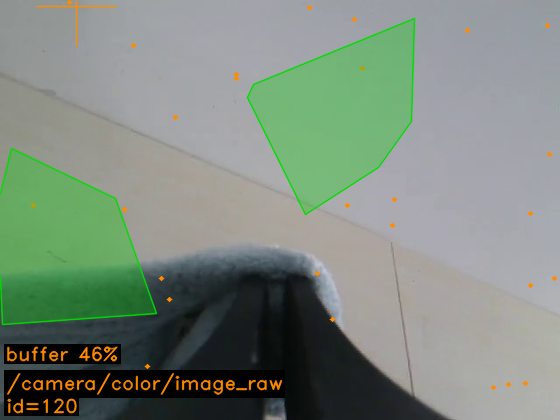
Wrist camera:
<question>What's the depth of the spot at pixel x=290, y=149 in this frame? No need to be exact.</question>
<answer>64 centimetres</answer>
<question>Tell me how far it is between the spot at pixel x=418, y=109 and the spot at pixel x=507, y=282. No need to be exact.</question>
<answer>44 centimetres</answer>
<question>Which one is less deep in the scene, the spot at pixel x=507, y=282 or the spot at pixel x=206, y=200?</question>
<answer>the spot at pixel x=206, y=200</answer>
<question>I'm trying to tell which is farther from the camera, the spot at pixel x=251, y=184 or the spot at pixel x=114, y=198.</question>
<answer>the spot at pixel x=251, y=184</answer>
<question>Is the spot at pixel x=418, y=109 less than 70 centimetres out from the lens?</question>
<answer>yes</answer>
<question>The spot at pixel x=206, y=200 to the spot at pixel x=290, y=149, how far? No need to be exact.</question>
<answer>15 centimetres</answer>
